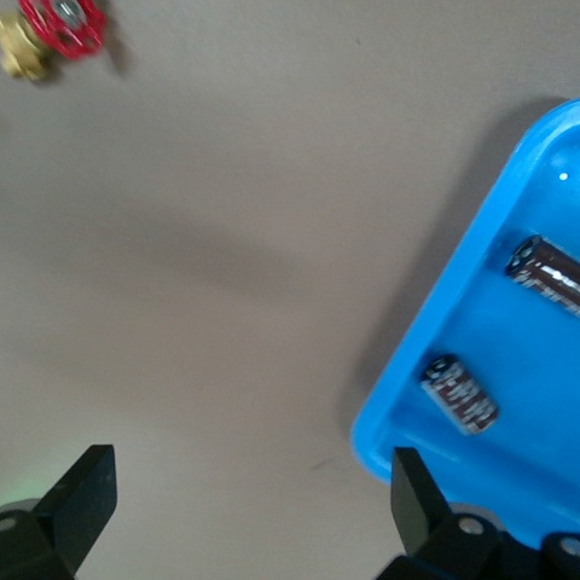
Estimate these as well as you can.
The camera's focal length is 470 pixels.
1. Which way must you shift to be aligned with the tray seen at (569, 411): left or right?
Right.
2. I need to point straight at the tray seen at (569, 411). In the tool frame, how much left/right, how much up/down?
7.8 in right and 1.1 in down.
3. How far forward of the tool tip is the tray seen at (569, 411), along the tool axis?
5.5 in.
